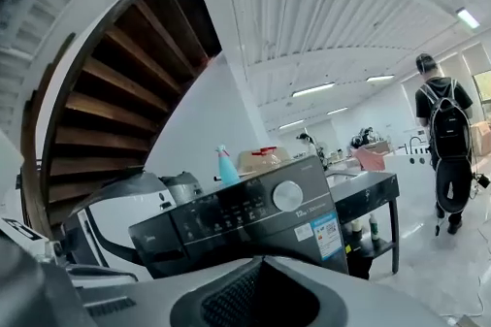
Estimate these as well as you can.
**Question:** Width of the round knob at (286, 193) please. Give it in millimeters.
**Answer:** Probably around 65 mm.

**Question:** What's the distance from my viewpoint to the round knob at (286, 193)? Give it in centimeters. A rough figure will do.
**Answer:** About 30 cm.

